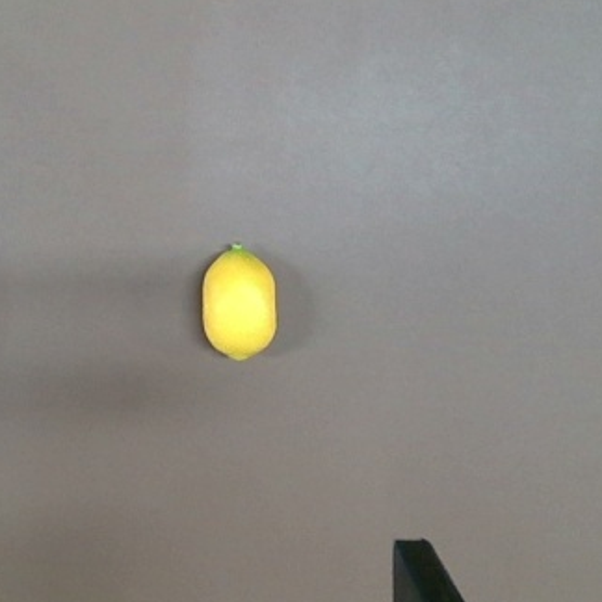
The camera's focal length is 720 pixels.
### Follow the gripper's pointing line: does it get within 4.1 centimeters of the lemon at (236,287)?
Yes

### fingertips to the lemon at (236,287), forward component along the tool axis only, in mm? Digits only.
389

